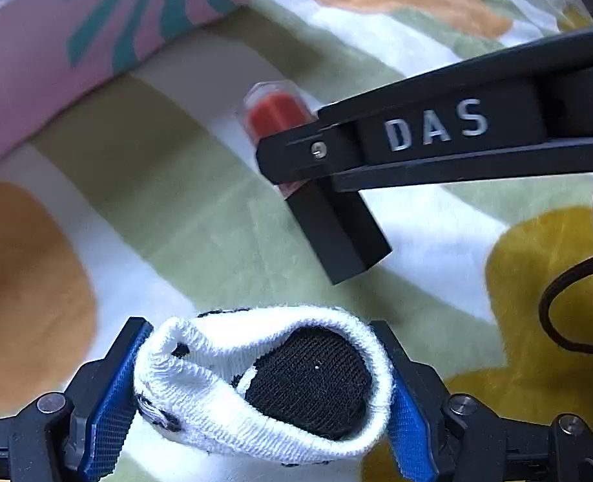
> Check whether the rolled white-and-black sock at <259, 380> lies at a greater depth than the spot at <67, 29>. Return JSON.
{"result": false}
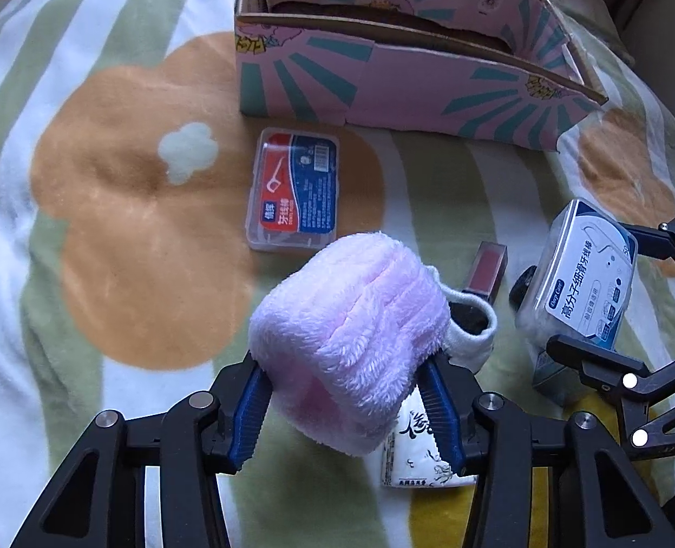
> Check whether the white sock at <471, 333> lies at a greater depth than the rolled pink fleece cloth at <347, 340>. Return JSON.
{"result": true}
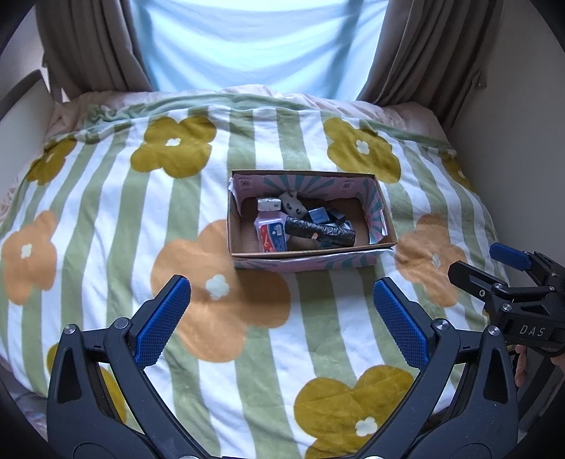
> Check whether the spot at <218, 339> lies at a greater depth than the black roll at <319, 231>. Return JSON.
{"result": false}
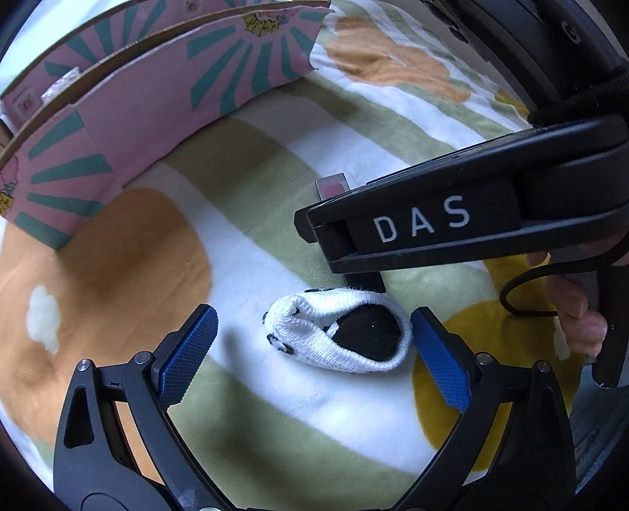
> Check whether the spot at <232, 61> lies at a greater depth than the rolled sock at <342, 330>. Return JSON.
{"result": true}
